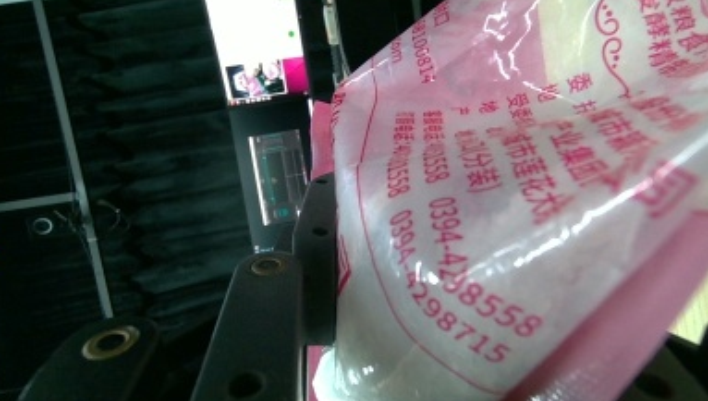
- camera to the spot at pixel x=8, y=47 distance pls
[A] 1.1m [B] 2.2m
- B
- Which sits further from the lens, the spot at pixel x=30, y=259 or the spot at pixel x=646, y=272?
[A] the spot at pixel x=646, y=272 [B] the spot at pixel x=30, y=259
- B
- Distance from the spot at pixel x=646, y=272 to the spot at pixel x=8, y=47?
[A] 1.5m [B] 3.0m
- B
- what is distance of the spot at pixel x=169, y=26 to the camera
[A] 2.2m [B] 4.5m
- A
